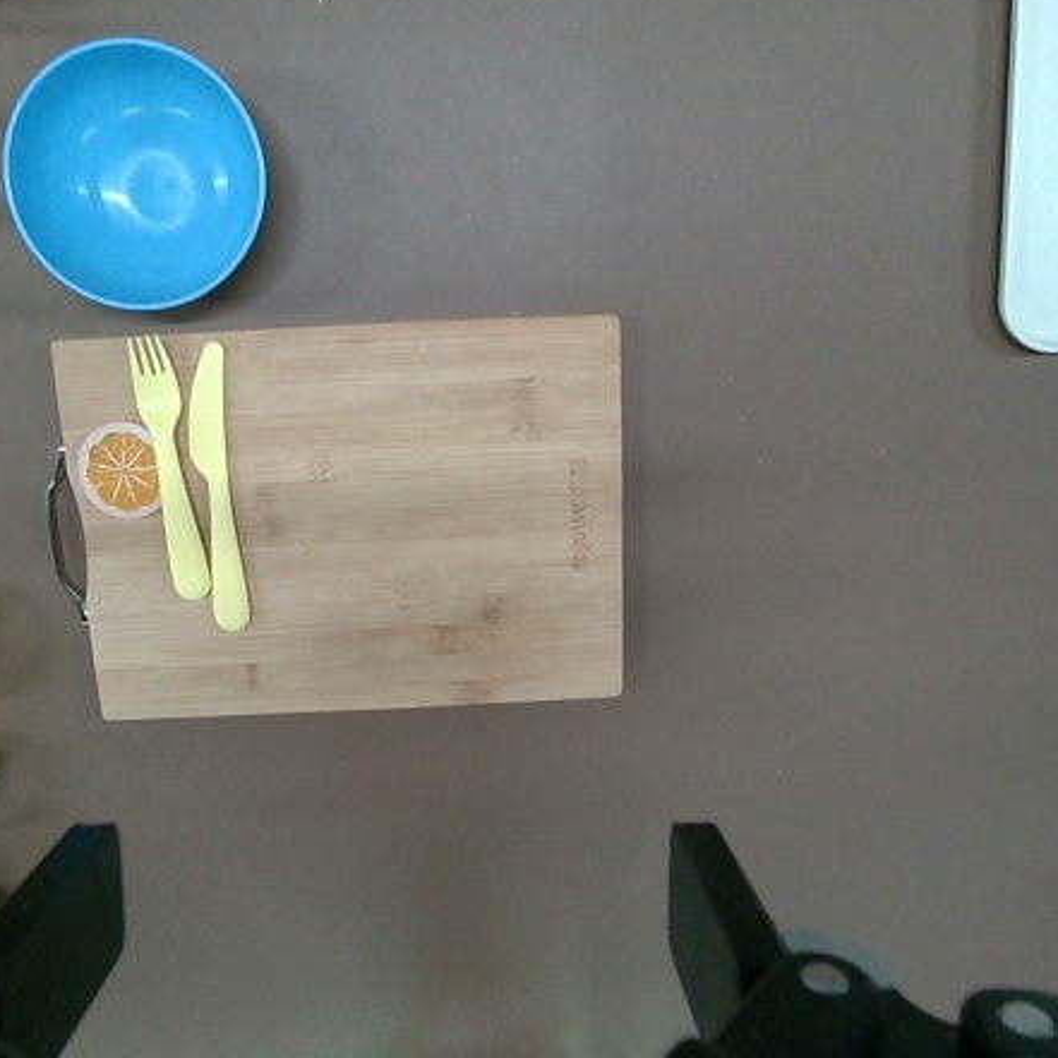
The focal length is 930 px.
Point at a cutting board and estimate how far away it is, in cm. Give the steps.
Pixel: (430, 476)
Opposite edges: (83, 528), (620, 507)
Size in pixels = √((620 - 83)² + (528 - 507)²) = 537 px
Actual size ≈ 32.1 cm
Distance = focal length × actual size / size in pixels = 930 × 32.1 / 537 = 55.6 cm
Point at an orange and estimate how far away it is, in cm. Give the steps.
Pixel: (116, 464)
Opposite edges: (111, 423), (122, 516)
Size in pixels = √((122 - 111)² + (516 - 423)²) = 94 px
Actual size ≈ 5.5 cm
Distance = focal length × actual size / size in pixels = 930 × 5.5 / 94 = 54.4 cm
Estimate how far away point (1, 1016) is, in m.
0.112
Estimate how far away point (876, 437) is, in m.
0.568
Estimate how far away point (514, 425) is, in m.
0.547
